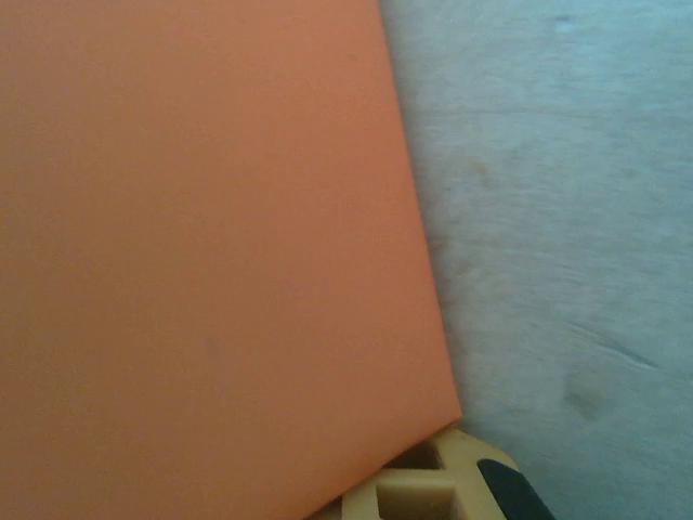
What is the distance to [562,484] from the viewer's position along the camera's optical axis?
0.068 metres

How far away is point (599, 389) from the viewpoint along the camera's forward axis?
6.0cm

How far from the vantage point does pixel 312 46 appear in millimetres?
56

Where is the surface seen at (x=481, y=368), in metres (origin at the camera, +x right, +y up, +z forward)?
(0.023, -0.019, 0.072)

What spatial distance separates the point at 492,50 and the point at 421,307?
0.037 meters

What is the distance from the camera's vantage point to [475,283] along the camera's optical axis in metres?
0.068

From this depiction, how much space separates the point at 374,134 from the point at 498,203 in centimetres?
2.1

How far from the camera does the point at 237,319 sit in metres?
0.049

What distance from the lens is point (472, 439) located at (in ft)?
0.231

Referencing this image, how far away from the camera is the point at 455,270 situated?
70 mm

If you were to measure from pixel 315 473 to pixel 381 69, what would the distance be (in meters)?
0.056

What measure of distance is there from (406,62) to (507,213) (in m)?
0.028

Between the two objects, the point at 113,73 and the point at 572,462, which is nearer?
the point at 113,73

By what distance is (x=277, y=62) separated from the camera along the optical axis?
0.174 feet

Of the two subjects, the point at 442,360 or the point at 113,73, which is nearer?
the point at 113,73

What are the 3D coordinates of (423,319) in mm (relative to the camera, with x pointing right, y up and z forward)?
(12, -9, 63)
